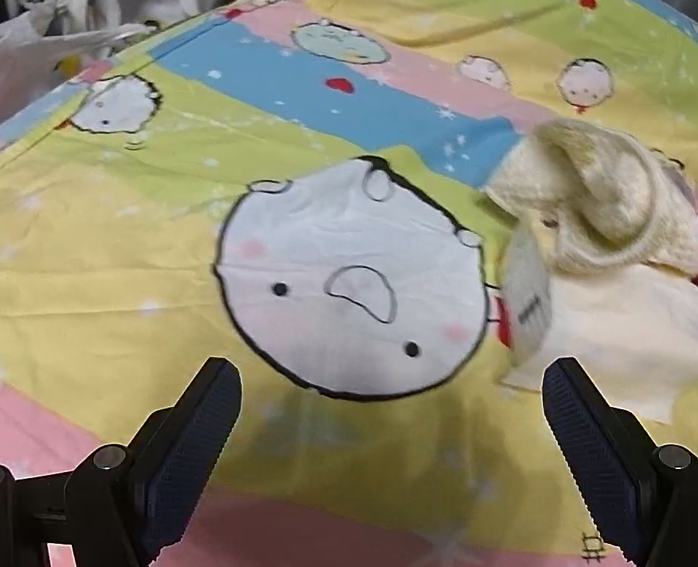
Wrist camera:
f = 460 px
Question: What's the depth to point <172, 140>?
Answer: Around 26 centimeters

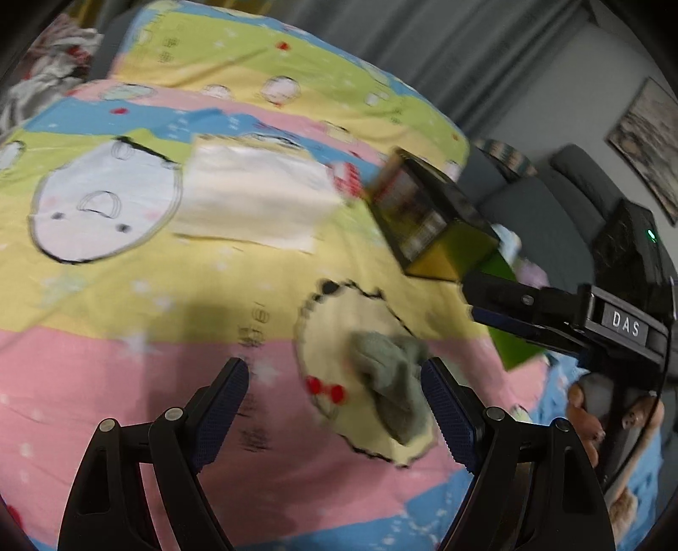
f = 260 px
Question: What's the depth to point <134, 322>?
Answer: Around 12 centimeters

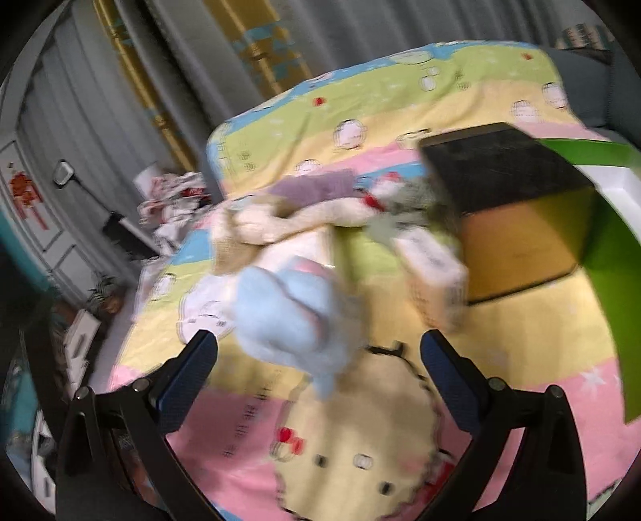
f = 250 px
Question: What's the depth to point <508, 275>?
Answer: Around 14 centimeters

